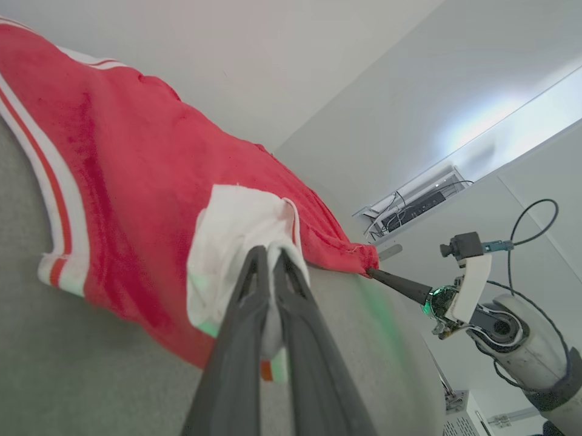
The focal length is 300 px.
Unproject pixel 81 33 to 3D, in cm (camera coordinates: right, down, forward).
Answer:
(-25.9, -22.9, 33.6)

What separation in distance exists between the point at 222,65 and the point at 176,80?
7.9 cm

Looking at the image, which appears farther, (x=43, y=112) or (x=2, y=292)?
(x=43, y=112)

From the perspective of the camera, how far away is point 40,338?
123 millimetres

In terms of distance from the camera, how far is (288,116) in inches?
25.65

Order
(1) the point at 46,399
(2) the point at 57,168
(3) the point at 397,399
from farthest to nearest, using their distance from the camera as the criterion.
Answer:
1. (3) the point at 397,399
2. (2) the point at 57,168
3. (1) the point at 46,399

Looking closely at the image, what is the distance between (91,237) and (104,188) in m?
0.034

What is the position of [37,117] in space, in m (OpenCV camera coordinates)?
(-0.155, -0.062, 0.167)

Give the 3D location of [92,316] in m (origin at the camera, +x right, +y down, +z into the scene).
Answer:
(-0.100, 0.050, 0.144)

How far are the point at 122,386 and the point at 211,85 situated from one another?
47.5cm

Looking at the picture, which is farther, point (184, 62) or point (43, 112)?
point (184, 62)

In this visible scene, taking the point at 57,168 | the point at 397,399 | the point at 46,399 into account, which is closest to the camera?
the point at 46,399

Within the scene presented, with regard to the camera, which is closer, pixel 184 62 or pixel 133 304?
pixel 133 304

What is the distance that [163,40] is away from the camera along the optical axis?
15.51 inches

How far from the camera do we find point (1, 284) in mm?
122

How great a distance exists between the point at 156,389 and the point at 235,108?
20.15 inches

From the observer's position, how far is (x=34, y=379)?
0.373 feet

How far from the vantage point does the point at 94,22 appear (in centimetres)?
33.3

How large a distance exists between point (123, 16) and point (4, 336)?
1.292ft

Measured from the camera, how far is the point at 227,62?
0.470 m

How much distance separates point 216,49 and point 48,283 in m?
0.426

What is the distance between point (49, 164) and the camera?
159 mm

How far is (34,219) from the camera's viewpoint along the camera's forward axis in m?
0.148
